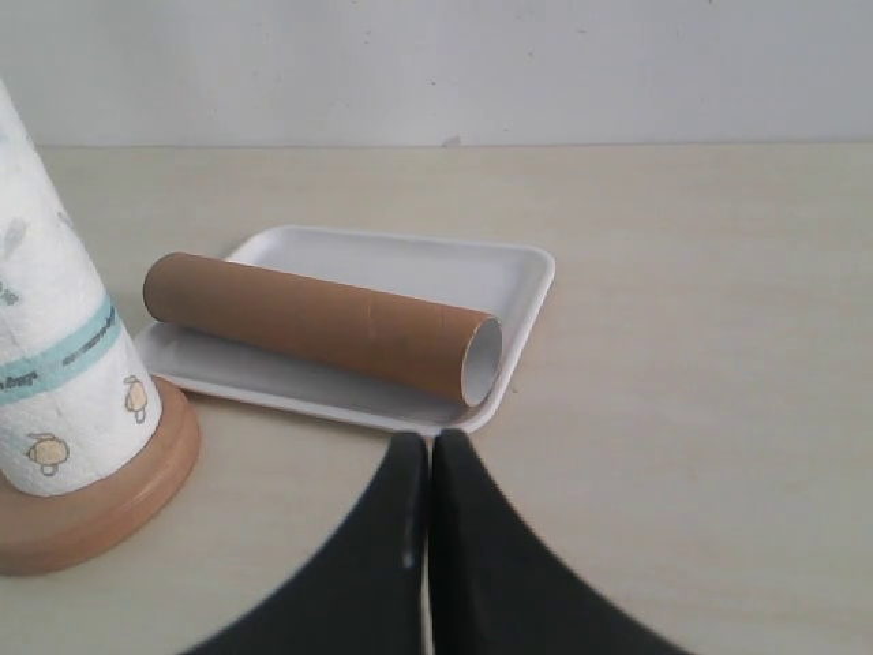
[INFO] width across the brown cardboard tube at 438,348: 5 cm
